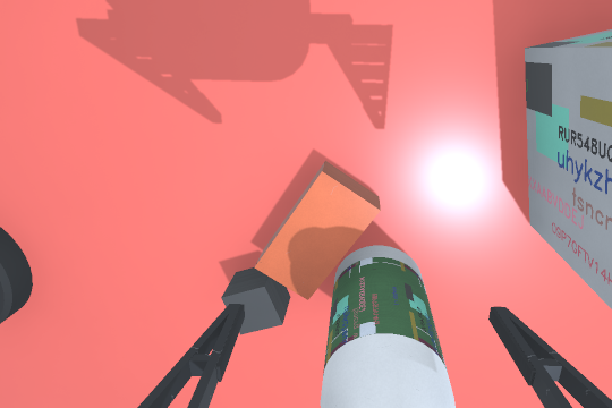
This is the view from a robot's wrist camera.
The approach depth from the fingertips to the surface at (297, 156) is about 12 centimeters.
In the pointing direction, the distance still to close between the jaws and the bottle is 3 centimeters.
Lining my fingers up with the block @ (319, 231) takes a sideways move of 2 centimeters to the left.
